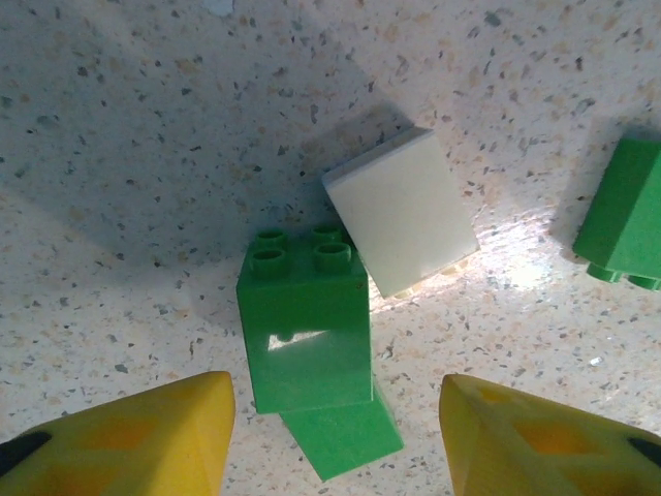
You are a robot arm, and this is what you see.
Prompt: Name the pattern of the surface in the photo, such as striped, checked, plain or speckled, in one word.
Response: Speckled

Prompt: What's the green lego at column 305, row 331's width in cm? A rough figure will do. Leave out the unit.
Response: 3

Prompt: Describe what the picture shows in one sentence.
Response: Green and white toy building blocks lie on a pale speckled surface, with the yellow-orange fingers of a gripper at the bottom of the view.

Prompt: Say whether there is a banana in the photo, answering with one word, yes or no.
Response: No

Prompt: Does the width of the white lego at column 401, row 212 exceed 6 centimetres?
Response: nope

